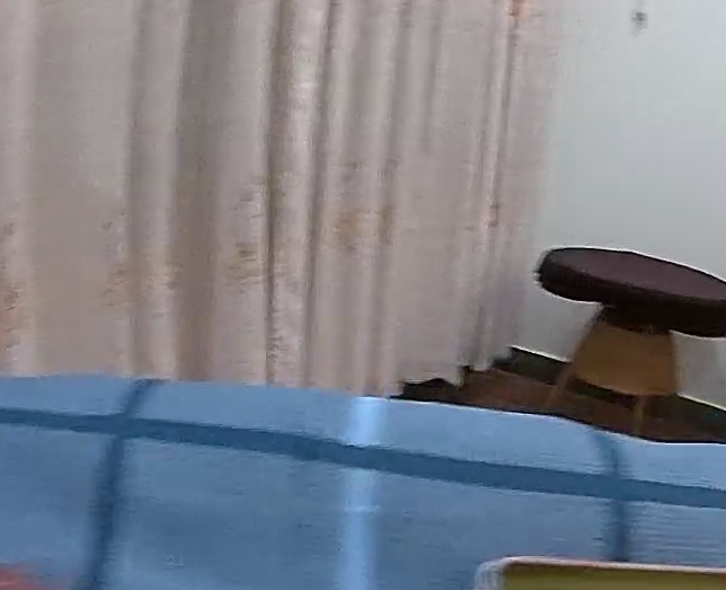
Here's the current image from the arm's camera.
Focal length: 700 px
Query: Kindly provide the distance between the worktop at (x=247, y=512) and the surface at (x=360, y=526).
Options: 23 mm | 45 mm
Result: 45 mm
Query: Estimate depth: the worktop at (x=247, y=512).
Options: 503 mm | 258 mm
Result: 258 mm
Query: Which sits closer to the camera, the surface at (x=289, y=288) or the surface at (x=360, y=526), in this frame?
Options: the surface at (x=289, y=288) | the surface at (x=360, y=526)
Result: the surface at (x=360, y=526)
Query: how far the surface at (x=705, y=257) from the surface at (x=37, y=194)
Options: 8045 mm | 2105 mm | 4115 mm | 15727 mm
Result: 2105 mm
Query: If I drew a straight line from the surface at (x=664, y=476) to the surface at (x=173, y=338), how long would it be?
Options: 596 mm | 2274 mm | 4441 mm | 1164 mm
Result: 1164 mm
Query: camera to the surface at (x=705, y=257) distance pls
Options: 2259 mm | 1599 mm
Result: 2259 mm
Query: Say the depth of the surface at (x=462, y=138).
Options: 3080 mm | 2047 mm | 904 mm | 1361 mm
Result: 2047 mm
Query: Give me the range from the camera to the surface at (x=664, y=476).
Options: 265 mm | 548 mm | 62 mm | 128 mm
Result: 265 mm
